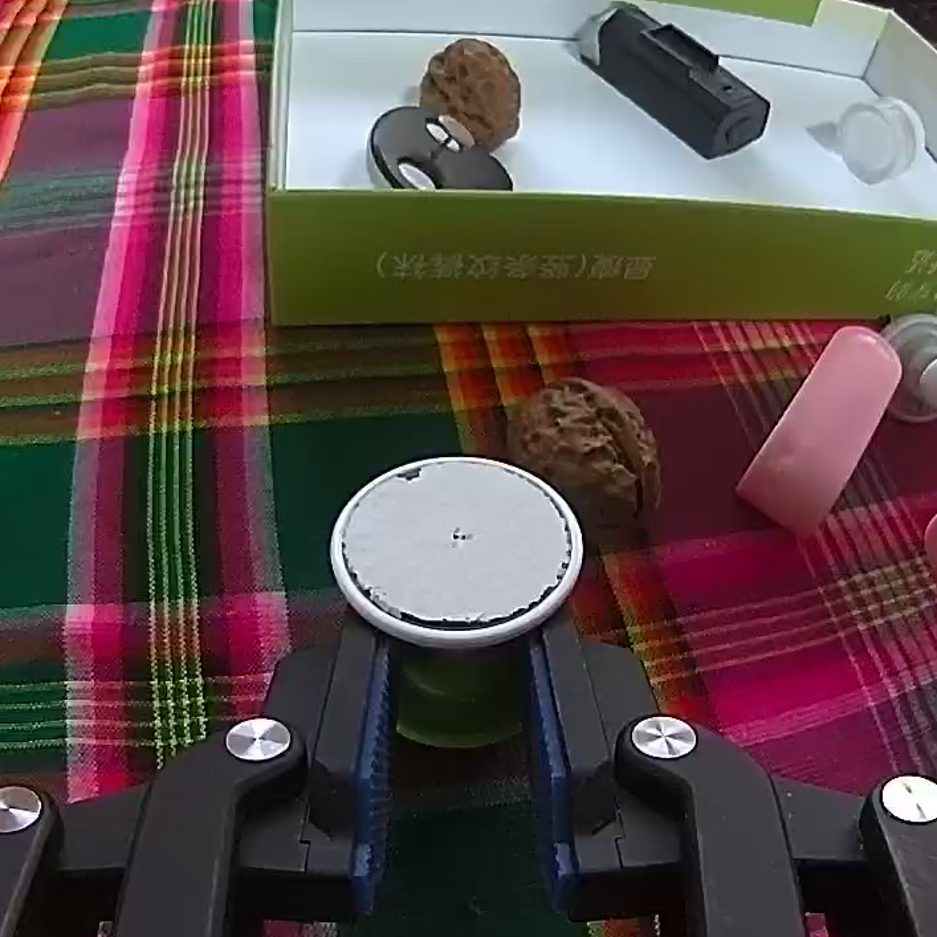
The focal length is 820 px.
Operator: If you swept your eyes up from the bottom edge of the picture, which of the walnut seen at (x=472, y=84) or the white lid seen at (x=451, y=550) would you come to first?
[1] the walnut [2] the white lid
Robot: 2
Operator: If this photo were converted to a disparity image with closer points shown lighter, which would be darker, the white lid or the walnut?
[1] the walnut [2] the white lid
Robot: 1
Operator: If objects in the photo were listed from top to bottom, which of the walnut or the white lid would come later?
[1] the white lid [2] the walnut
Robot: 1
